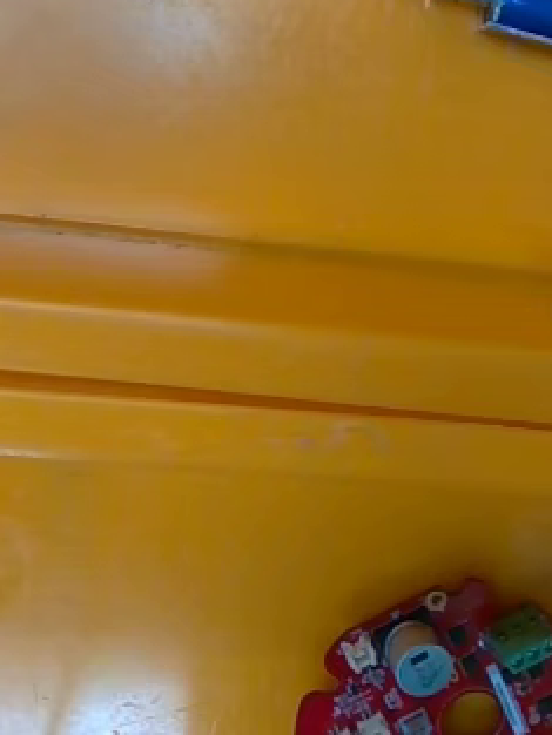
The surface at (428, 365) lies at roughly 18.2 cm from the camera.
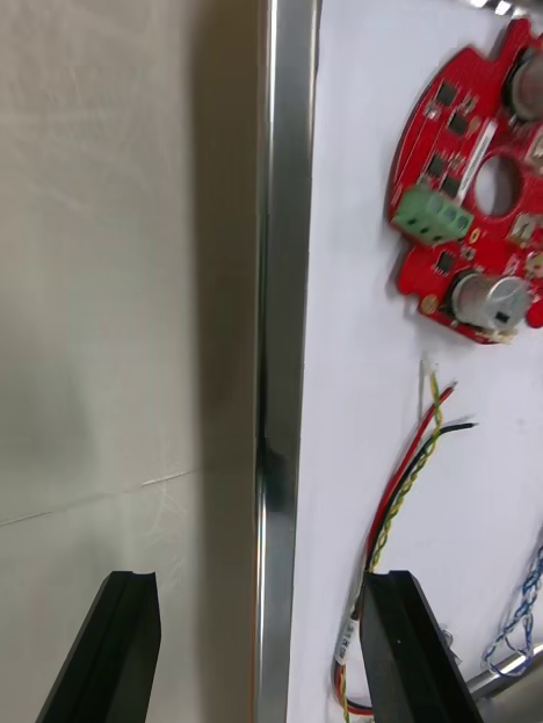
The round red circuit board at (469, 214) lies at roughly 14.0 cm from the camera.
